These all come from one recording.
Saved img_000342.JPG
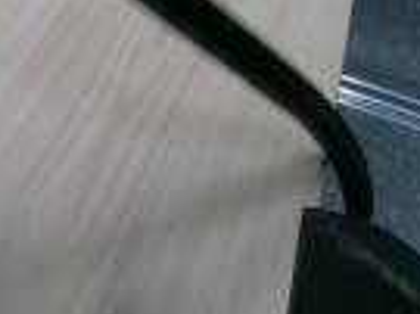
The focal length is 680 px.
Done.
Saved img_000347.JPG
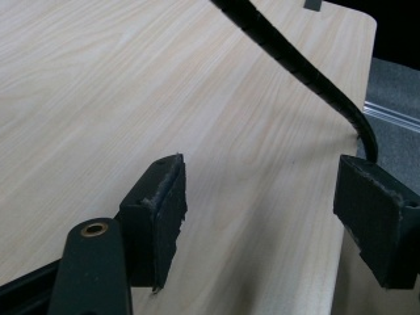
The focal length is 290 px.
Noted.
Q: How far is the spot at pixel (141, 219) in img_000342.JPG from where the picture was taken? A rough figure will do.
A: 20 centimetres
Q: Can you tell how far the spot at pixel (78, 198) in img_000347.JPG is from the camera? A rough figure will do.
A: 17 centimetres
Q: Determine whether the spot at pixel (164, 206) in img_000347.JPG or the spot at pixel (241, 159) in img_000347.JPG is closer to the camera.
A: the spot at pixel (164, 206) in img_000347.JPG
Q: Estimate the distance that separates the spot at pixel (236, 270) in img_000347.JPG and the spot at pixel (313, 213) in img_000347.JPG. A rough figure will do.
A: 6 centimetres
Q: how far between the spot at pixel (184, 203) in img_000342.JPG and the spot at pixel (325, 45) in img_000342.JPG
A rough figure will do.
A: 11 centimetres
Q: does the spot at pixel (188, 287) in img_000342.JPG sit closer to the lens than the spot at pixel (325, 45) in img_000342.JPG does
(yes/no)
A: yes
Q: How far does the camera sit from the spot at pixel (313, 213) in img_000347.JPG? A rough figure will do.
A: 17 centimetres
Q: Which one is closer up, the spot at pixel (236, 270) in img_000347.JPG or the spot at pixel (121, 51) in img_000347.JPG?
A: the spot at pixel (236, 270) in img_000347.JPG
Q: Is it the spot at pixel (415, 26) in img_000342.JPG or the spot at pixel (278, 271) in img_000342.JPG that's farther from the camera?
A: the spot at pixel (415, 26) in img_000342.JPG
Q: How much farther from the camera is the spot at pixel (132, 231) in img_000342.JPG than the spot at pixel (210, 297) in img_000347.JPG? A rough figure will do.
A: 5 centimetres
